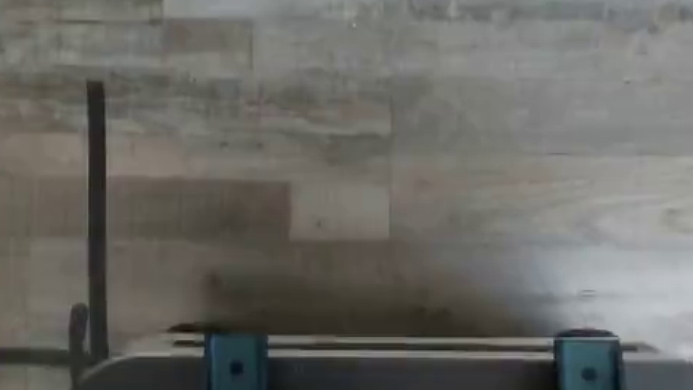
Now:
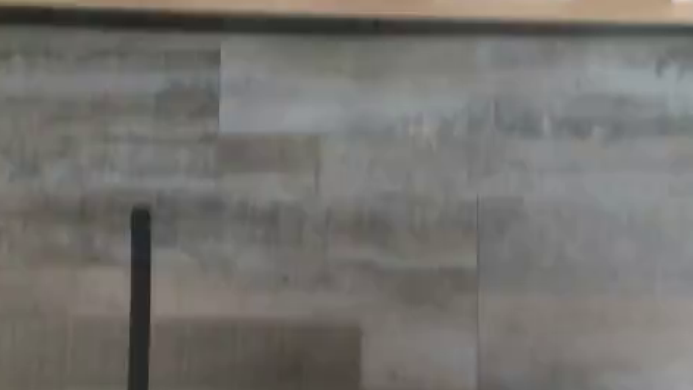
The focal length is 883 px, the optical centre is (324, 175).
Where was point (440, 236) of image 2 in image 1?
[358, 106]
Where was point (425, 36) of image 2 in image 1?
out of view
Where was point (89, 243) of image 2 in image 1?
[49, 113]
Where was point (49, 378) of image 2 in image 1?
[19, 231]
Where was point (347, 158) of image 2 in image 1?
[278, 38]
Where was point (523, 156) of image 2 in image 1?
[430, 36]
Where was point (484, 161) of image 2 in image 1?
[397, 40]
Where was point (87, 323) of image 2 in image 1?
[51, 183]
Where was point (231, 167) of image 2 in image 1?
[175, 46]
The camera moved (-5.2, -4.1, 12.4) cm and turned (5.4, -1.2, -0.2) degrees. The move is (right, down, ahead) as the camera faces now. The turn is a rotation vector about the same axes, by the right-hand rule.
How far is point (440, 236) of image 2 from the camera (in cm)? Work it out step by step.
Same point in image 1: (358, 106)
Lens distortion: small
Corrected for the turn = (358, 106) rotated by (-5.4, 1.2, 0.2) degrees = (377, 189)
Shift in x = 377 − 440 = -63 px
Pixels from centre = 377 − 324 = 53 px
Depth = (focal length × move right − pixels from centre × move ahead) / shift = (883 × (-5.2) − 53 × 12.4) / (-63) = (-4591.6 − 657.2) / (-63) = -5248.8 / (-63) = 83.3 cm
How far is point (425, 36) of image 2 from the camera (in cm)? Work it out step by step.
Same point in image 1: out of view, so can't triangulate
Depth by eye ≈ 84.8 cm
